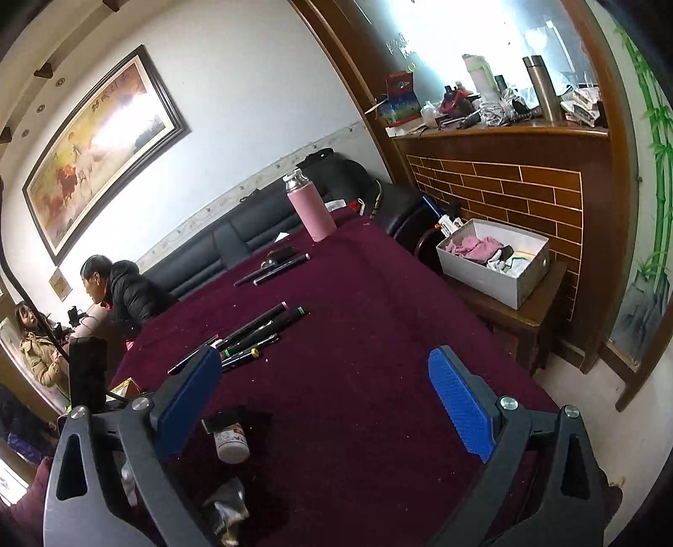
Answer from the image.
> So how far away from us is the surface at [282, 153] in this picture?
~160.6 centimetres
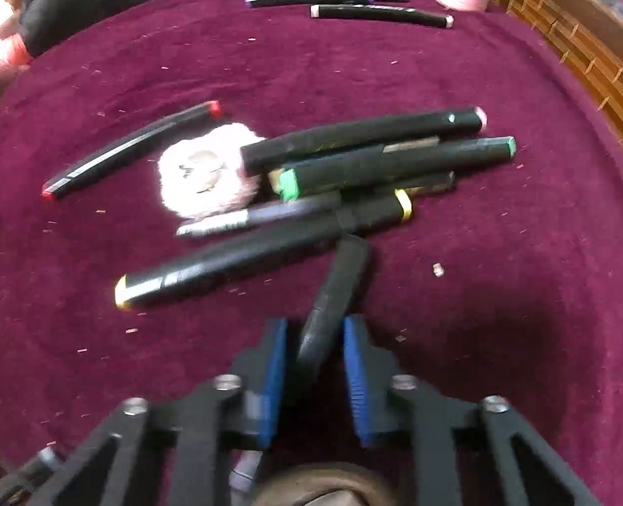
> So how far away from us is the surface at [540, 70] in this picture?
~20.3 centimetres
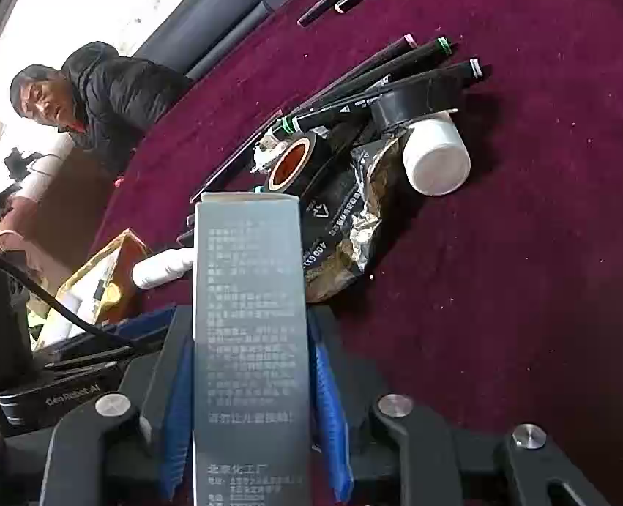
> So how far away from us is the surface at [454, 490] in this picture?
~6.2 centimetres
